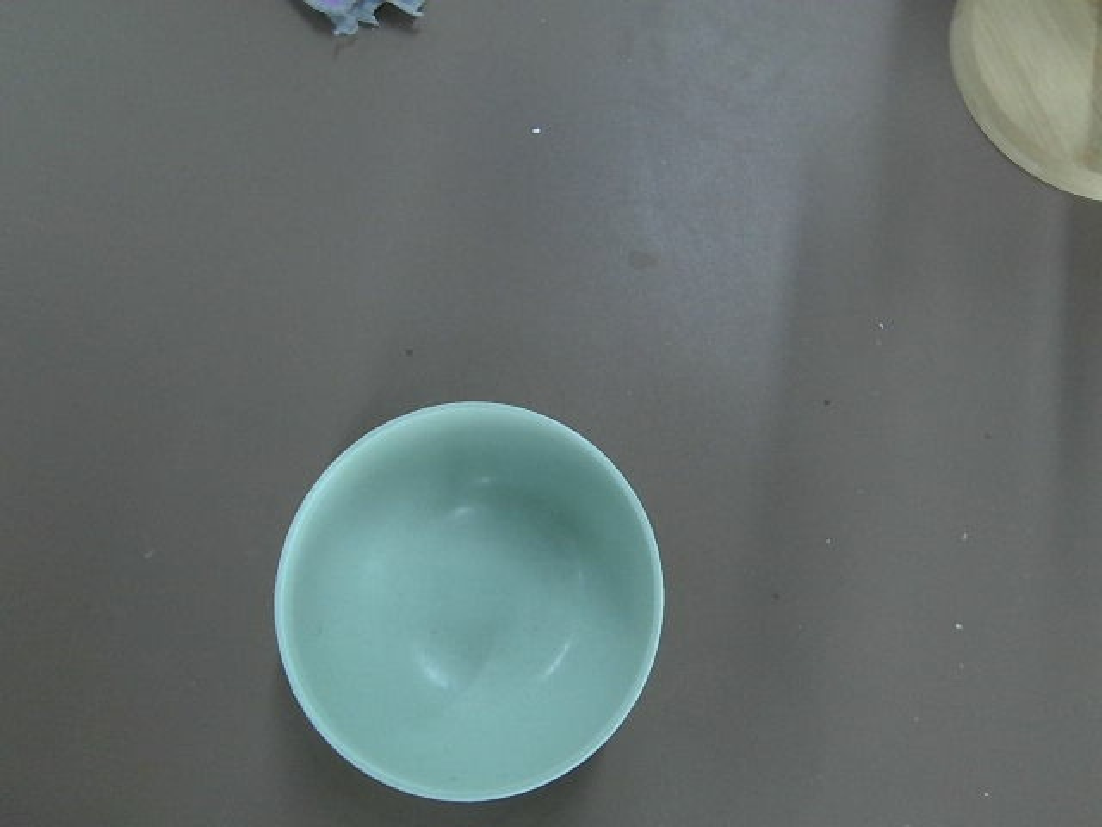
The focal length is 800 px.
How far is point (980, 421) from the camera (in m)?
0.34
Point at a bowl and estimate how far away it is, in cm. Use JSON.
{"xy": [469, 581], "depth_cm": 32.7}
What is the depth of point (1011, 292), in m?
0.36
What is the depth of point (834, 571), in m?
0.33
